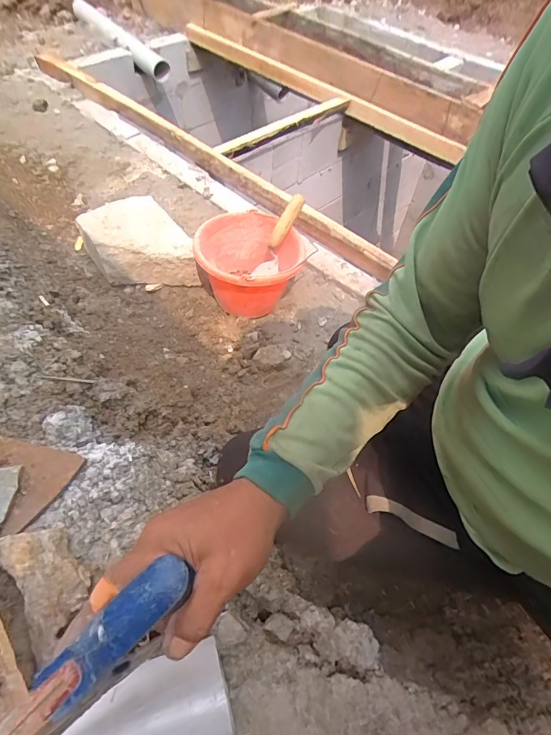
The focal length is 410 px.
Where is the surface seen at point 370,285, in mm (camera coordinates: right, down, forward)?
(242, -210, 1047)

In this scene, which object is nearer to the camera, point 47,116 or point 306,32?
point 47,116

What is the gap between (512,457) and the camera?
32.8 centimetres

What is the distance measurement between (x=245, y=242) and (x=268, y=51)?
1125 millimetres

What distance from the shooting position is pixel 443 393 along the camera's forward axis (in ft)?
1.628

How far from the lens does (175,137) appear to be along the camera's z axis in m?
1.312

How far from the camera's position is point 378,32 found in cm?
218.2

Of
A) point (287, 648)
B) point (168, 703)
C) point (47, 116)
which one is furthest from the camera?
point (47, 116)

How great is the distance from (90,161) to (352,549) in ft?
4.389

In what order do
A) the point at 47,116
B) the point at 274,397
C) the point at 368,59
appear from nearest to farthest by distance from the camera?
the point at 274,397 → the point at 47,116 → the point at 368,59

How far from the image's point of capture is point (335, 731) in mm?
418

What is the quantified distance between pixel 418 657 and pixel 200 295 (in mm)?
835

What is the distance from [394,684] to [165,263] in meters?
0.872

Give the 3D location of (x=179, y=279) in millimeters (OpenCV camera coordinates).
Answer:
(-237, -216, 1007)

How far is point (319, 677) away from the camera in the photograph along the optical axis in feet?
1.453

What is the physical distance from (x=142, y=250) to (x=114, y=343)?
0.273 m

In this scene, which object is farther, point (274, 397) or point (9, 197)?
point (9, 197)

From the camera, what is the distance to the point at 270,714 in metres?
0.418

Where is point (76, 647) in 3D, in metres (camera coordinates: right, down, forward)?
(-0.118, 0.165, 0.242)

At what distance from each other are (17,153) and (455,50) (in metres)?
2.143

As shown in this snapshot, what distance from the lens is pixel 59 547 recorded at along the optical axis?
1.440 ft

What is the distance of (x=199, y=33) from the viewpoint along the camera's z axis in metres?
2.009

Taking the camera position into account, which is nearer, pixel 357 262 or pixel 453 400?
pixel 453 400
